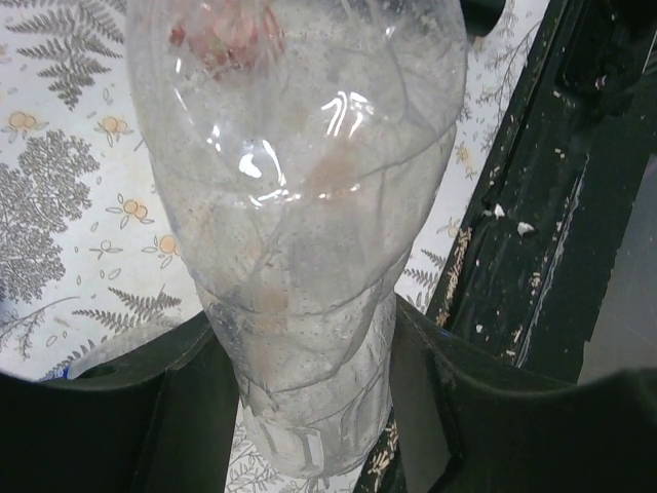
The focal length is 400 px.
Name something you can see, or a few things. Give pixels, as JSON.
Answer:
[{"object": "clear bottle", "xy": [298, 257]}]

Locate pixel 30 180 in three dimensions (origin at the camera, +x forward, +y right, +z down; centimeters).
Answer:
(27.4, -20.0, -4.8)

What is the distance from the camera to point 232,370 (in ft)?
0.394

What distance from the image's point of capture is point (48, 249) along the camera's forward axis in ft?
0.895

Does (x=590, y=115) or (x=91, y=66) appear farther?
(x=590, y=115)

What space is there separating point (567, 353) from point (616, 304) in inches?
2.51

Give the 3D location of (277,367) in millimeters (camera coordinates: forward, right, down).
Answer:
(75, -8, 22)

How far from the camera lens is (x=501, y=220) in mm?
333

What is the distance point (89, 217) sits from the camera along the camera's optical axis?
10.95 inches

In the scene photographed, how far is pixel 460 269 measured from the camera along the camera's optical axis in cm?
32.9

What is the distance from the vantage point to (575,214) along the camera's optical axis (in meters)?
0.339

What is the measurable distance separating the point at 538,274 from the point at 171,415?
33.3 cm

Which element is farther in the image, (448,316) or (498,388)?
(448,316)

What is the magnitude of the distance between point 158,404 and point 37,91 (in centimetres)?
30.3

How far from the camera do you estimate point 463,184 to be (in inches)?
12.74

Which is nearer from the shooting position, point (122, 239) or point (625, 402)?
point (625, 402)

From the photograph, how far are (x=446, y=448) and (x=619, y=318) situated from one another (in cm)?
35.3

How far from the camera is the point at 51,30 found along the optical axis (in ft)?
0.925
